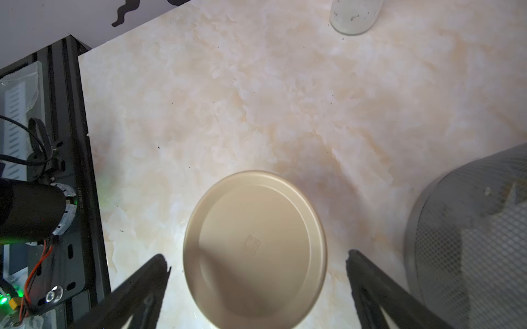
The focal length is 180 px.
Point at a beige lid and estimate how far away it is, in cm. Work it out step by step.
Position in the image: (255, 243)
Opposite edges: (183, 250), (325, 249)
Span in the image = √((325 - 183)² + (250 - 249)²) = 142 px
Actual span ≈ 7.6 cm
Depth = focal length · actual span / span in the image = 180 · 7.6 / 142 = 9.6 cm
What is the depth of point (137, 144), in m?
0.26
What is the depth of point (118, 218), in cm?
23.2
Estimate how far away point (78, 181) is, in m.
0.25
